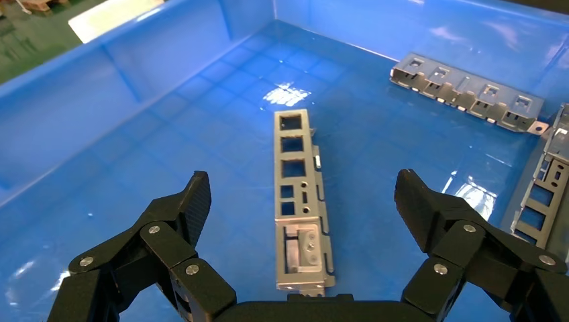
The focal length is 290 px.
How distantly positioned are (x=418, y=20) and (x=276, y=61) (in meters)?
0.14

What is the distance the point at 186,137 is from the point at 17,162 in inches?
5.08

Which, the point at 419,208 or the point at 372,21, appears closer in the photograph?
the point at 419,208

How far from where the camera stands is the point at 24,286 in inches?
7.74

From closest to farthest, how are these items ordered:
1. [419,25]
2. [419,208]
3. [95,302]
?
[95,302] < [419,208] < [419,25]

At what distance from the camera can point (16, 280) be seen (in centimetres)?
20.0

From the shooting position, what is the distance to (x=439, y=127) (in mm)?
252

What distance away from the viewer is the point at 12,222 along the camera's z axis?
224mm

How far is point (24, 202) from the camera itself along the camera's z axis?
0.766 ft

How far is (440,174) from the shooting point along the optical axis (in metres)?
0.23

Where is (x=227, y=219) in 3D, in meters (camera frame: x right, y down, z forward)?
(-0.042, 0.040, 0.216)

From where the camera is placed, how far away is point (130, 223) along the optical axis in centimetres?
21.8

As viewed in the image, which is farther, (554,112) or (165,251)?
(554,112)

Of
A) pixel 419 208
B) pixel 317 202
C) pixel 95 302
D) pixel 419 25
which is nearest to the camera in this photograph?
pixel 95 302

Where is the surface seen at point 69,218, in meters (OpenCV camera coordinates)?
(-0.167, 0.042, 0.224)

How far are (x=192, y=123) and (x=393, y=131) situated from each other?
0.598 ft

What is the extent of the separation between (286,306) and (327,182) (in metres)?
0.16

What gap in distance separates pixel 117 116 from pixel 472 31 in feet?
1.06

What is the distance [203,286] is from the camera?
3.11 inches

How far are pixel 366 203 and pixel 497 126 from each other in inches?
5.56

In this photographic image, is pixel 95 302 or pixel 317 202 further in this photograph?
pixel 317 202

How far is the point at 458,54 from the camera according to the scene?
0.26 meters

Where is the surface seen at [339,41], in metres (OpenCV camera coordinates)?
(0.061, -0.140, 0.331)
